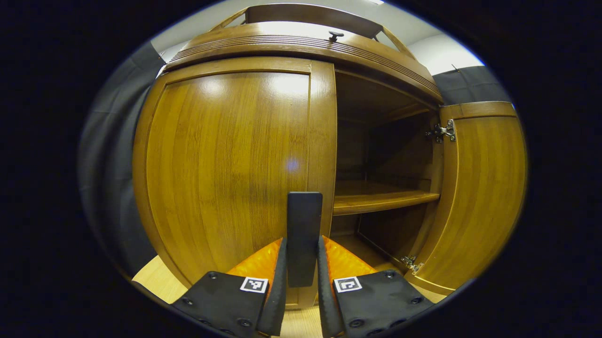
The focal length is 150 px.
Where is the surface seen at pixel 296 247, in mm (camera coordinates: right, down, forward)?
(-4, 86, 133)

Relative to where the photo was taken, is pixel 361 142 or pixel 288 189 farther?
pixel 361 142

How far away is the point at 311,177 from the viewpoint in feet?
0.53

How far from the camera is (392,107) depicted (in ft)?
0.98

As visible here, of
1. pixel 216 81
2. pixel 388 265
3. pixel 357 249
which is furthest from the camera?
pixel 357 249

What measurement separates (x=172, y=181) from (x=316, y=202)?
0.557 feet

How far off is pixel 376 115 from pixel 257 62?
402 millimetres

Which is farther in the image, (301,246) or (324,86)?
(324,86)

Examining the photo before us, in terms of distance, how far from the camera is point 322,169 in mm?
163

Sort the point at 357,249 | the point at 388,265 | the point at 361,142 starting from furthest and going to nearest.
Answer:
1. the point at 361,142
2. the point at 357,249
3. the point at 388,265

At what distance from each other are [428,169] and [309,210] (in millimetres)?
345

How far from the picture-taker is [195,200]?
0.461 feet

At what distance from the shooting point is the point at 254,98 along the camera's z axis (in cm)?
14.6

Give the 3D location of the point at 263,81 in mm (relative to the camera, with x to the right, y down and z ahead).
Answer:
(-45, -123, 146)

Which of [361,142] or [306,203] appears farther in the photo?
[361,142]

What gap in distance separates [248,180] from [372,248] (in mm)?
507

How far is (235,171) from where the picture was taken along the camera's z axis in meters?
0.15

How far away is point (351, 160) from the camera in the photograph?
0.54 metres

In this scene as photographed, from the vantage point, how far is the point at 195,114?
0.435ft

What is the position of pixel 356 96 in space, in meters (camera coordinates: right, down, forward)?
(0.125, -0.189, 0.281)

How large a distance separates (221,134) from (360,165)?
1.695 feet

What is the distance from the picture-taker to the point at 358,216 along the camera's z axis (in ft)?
1.75

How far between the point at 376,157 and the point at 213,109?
1.705 ft
